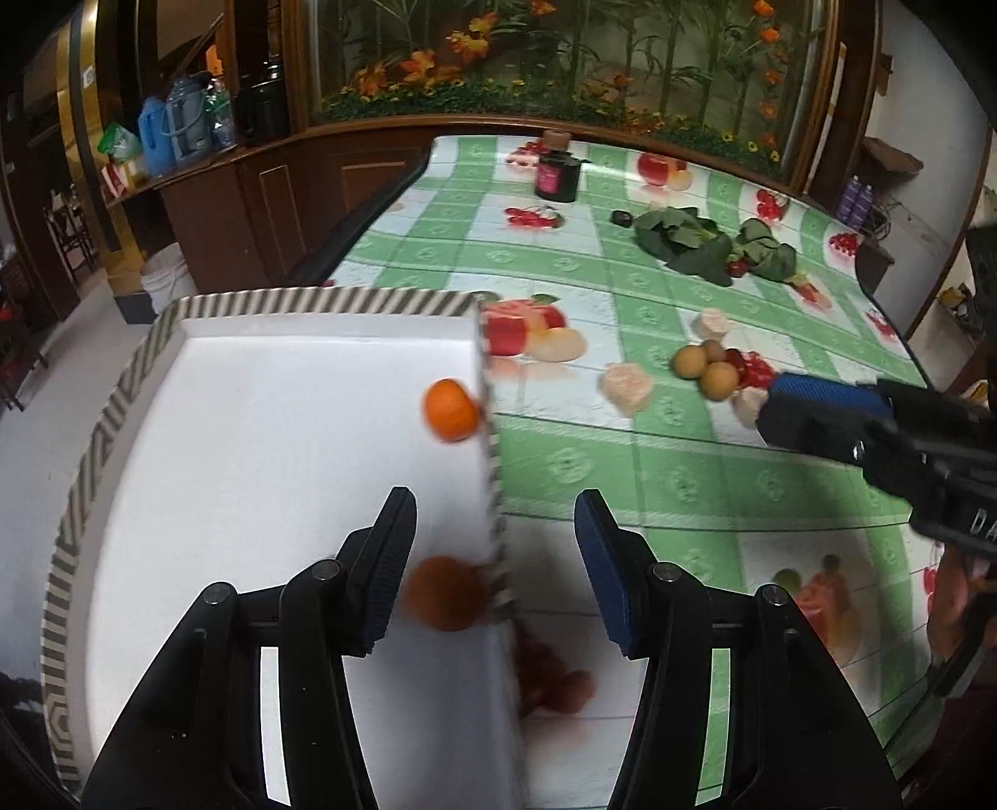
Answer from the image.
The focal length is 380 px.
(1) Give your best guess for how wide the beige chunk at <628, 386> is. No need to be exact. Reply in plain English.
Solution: I'd estimate 34 mm.
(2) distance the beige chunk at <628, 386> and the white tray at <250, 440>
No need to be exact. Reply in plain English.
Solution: Just about 216 mm.
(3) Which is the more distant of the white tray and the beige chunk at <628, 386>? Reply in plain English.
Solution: The beige chunk is deeper.
